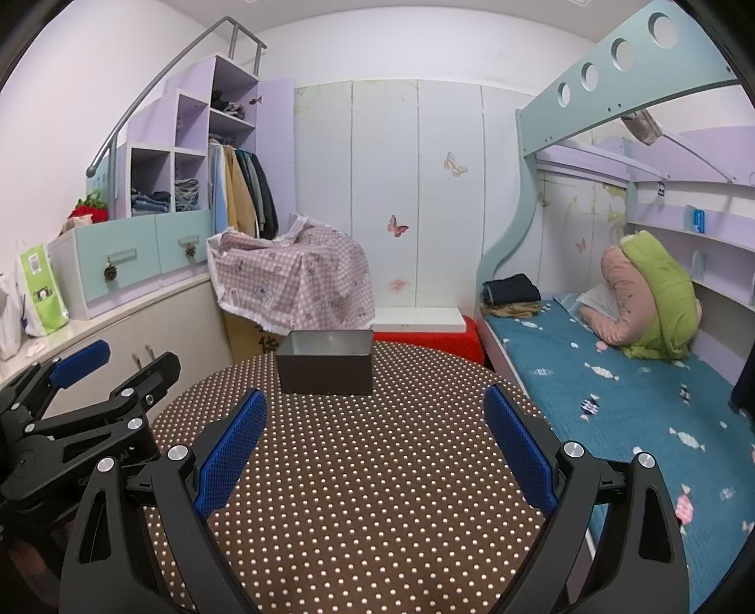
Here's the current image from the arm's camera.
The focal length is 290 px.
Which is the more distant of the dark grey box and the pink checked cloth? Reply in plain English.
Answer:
Comparing how far the dark grey box and the pink checked cloth are from the camera, the farther is the pink checked cloth.
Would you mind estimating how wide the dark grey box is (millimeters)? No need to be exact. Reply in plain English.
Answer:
Edge to edge, the dark grey box spans 142 mm.
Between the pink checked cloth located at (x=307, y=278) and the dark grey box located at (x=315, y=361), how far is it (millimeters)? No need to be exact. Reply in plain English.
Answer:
Taking depth into account, the dark grey box located at (x=315, y=361) and the pink checked cloth located at (x=307, y=278) are 715 mm apart.
